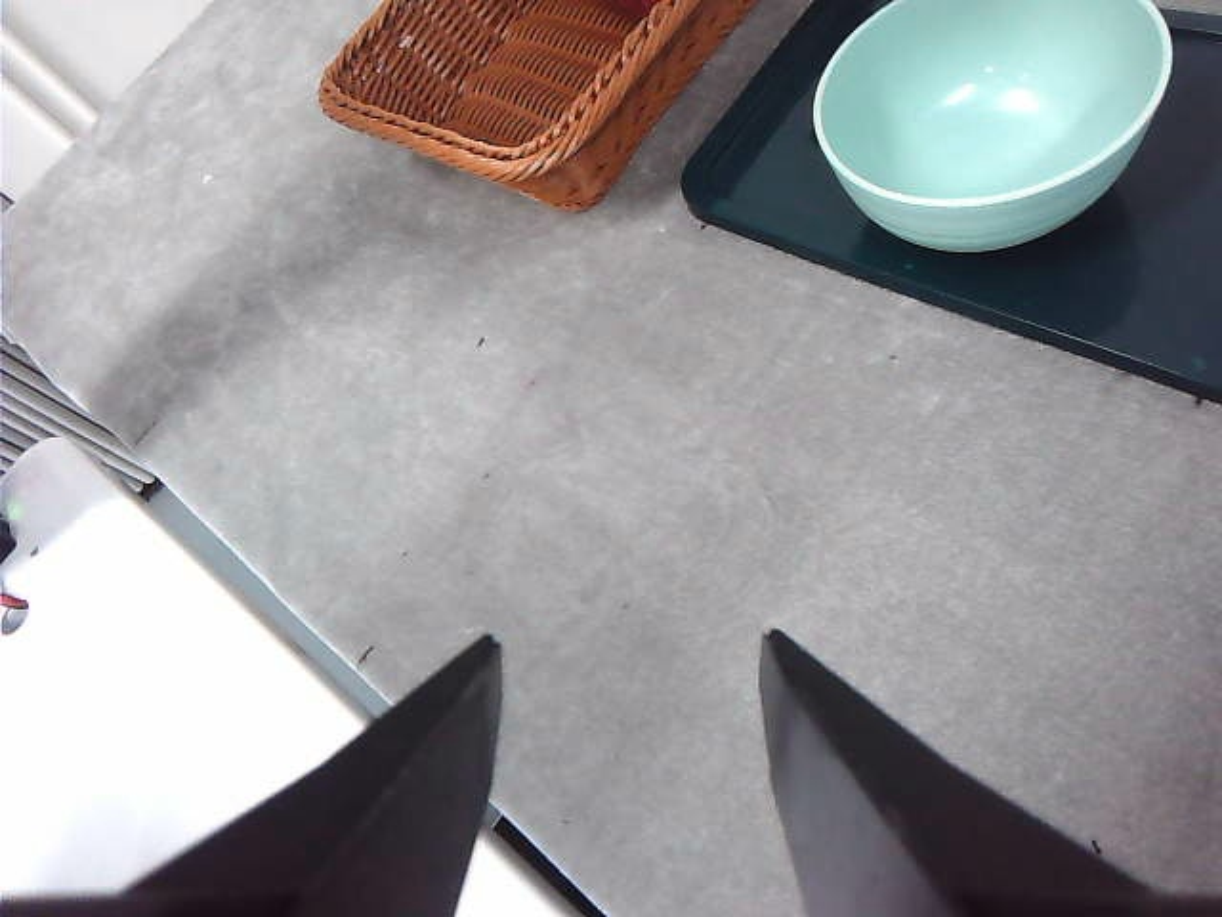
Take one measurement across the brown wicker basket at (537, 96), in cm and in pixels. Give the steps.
Physical size ~ 18.4 cm
Edge pixels: (321, 105), (669, 105)
Size in the image = 669 - 321 = 348 px
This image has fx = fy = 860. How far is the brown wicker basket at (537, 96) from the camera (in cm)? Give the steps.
Depth = focal length * physical size / size in the image = 860 * 18.4 / 348 = 45.5 cm
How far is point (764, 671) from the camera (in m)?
0.115
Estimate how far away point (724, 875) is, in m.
0.277
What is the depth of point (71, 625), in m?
0.437
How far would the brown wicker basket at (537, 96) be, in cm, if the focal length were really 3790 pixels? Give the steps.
Depth = focal length * physical size / size in the image = 3790 * 18.4 / 348 = 200.4 cm
